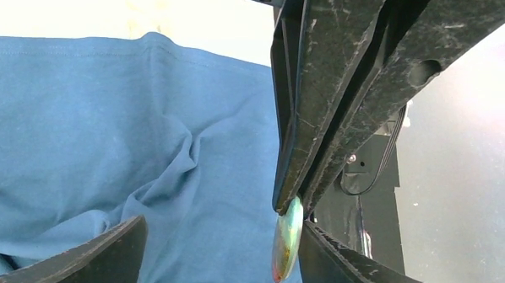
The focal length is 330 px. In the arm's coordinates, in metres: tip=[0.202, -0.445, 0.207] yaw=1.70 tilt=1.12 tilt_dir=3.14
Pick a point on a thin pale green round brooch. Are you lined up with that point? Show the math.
Thin pale green round brooch: at (288, 232)
Spot straight below the gripper: (181, 243)
Offset right in the image ~ 0.023 m
Offset up in the image ~ -0.003 m
Image right, in the arm's axes = (cos(yaw), sin(yaw)) = (cos(1.70), sin(1.70)) = (-0.129, 0.992)
Image up, in the arm's axes = (-sin(yaw), cos(yaw)) = (-0.992, -0.129)
Move = offset right * image right + offset up * image up = 0.023 * (-0.129, 0.992) + (-0.003) * (-0.992, -0.129) = (0.000, 0.023) m
New position = tip + move = (0.202, -0.445) + (0.000, 0.023) = (0.202, -0.422) m
Distance to move = sqrt(0.000**2 + 0.023**2) = 0.023 m
Lined up (within 0.02 m)? 0.023 >= 0.02, so no
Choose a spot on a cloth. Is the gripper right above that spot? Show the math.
Cloth: at (93, 132)
Spot straight below the gripper: (181, 243)
Offset right in the image ~ -0.087 m
Offset up in the image ~ 0.104 m
Image right, in the arm's axes = (cos(yaw), sin(yaw)) = (cos(1.70), sin(1.70)) = (-0.129, 0.992)
Image up, in the arm's axes = (-sin(yaw), cos(yaw)) = (-0.992, -0.129)
Move = offset right * image right + offset up * image up = -0.087 * (-0.129, 0.992) + 0.104 * (-0.992, -0.129) = (-0.092, -0.100) m
New position = tip + move = (0.202, -0.445) + (-0.092, -0.100) = (0.110, -0.545) m
Distance to move = sqrt((-0.092)**2 + (-0.100)**2) = 0.136 m
Lined up (within 0.02 m)? 0.136 >= 0.02, so no
